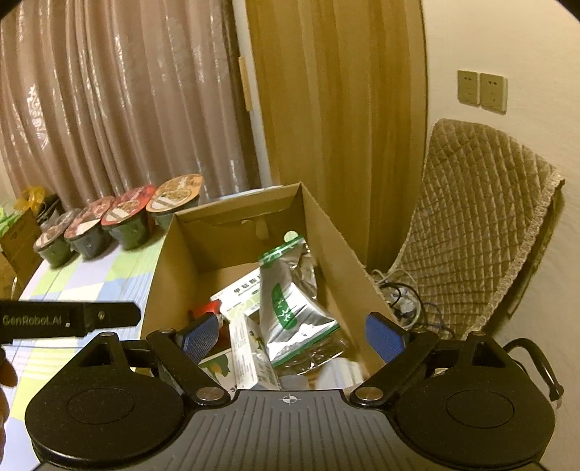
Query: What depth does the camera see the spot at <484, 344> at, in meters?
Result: 0.072
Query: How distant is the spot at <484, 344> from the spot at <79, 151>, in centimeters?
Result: 183.3
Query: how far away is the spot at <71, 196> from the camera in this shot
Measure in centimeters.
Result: 132.3
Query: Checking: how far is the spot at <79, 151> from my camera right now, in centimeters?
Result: 118.9
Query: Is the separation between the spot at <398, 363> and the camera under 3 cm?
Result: Nope
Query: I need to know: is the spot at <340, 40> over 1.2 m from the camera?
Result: Nope
